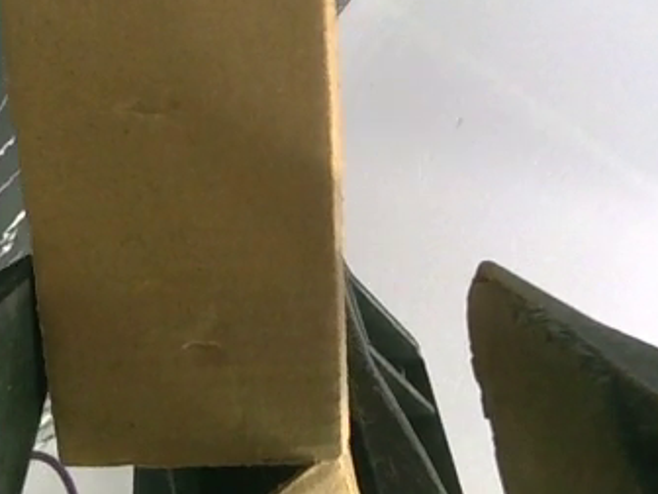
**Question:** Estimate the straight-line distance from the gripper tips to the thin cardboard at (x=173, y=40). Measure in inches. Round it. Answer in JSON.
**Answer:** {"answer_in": 2}

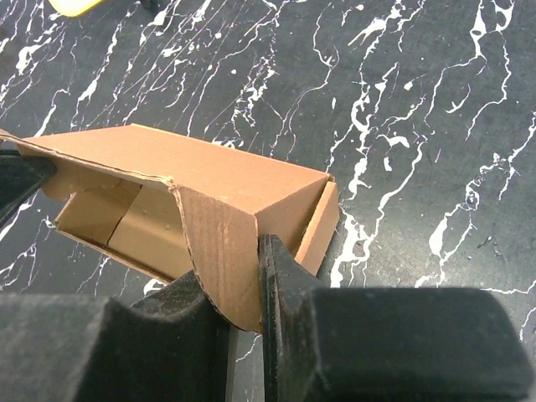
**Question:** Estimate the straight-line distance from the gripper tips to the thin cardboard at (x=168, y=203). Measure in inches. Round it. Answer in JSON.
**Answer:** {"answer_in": 6}

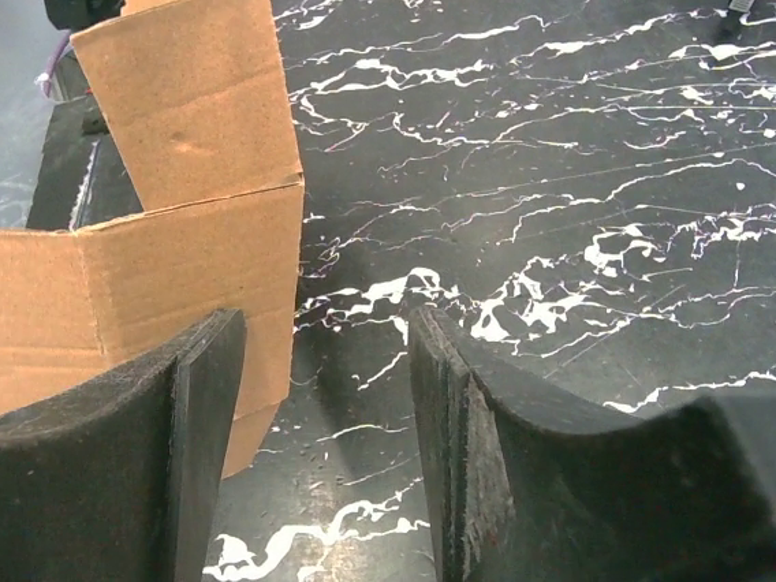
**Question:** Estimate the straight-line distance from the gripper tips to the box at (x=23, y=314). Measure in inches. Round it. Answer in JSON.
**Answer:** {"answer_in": 3}

